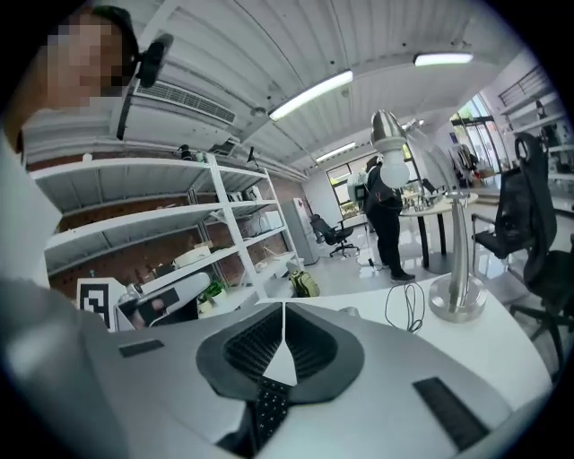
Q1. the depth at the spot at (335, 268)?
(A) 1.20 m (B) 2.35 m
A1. (B) 2.35 m

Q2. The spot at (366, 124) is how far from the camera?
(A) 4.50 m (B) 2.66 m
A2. (B) 2.66 m

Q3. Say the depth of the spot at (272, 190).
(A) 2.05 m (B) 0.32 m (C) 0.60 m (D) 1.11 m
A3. (A) 2.05 m

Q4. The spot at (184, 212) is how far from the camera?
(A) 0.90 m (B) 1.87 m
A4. (A) 0.90 m

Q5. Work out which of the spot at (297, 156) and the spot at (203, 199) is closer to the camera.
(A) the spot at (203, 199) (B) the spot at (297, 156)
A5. (A) the spot at (203, 199)

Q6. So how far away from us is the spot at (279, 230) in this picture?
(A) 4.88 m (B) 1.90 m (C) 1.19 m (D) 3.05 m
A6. (B) 1.90 m

